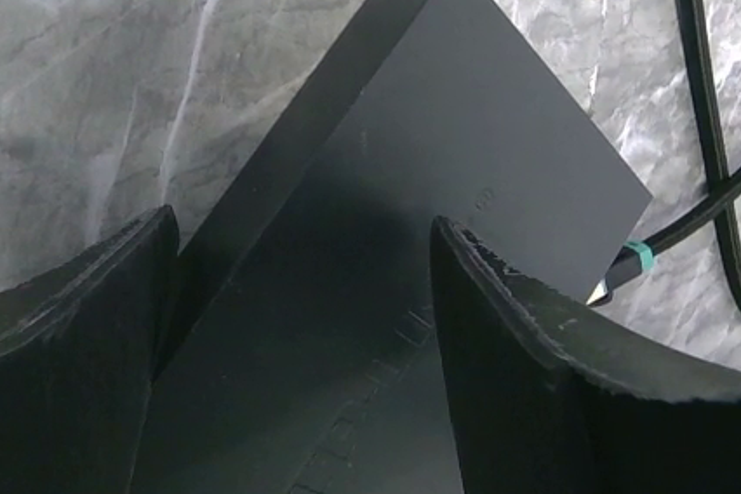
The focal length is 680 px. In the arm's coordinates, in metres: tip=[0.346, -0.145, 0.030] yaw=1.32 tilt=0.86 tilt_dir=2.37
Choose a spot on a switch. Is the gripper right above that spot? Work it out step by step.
Switch: at (366, 249)
Spot straight below the gripper: (301, 229)
Error right in the picture ~ 0.012 m
Error up in the picture ~ -0.004 m
Picture right, in the arm's axes = (cos(yaw), sin(yaw)) = (cos(1.32), sin(1.32)) = (0.248, 0.969)
Picture up, in the arm's axes = (-sin(yaw), cos(yaw)) = (-0.969, 0.248)
Move = error right * picture right + error up * picture up = 0.012 * (0.248, 0.969) + (-0.004) * (-0.969, 0.248) = (0.007, 0.011) m
Target = tip + move = (0.346, -0.145) + (0.007, 0.011) = (0.353, -0.134) m
Distance to move = sqrt(0.007**2 + 0.011**2) = 0.013 m
Lined up (within 0.02 m)? 0.013 < 0.02, so yes
